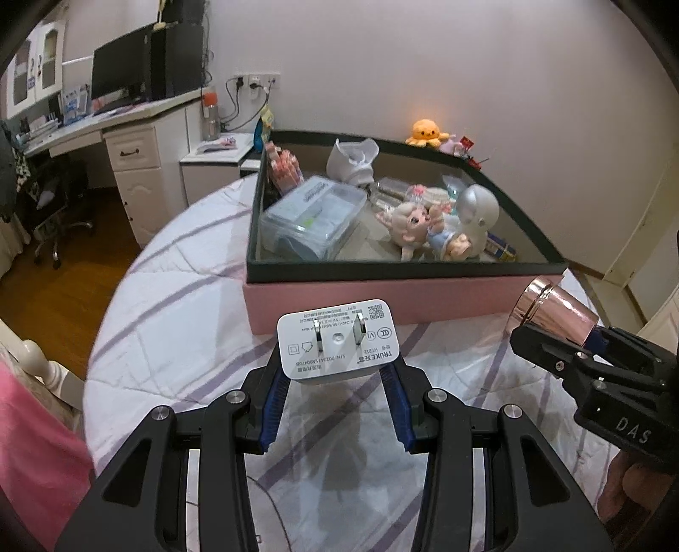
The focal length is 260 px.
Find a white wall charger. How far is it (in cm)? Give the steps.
Position in the image: (343, 342)
Edge pixels: (280, 353), (395, 333)
Span in the image = sqrt((395 - 280)^2 + (353 - 333)^2) = 117 px
Actual span: about 3.9 cm
Distance = focal length * actual span / span in the image = 260 * 3.9 / 117 = 8.7 cm
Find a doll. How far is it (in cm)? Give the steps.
Position in the image: (406, 223)
Edge pixels: (397, 206), (421, 246)
Span in the image = sqrt((421 - 397)^2 + (246 - 206)^2) = 47 px
Actual span: about 3.9 cm
Distance = focal length * actual span / span in the image = 260 * 3.9 / 47 = 21.6 cm
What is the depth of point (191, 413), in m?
0.071
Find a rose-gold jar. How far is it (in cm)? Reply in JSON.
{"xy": [545, 305], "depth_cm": 11.1}
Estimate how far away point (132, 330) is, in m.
0.134
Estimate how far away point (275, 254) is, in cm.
19.8
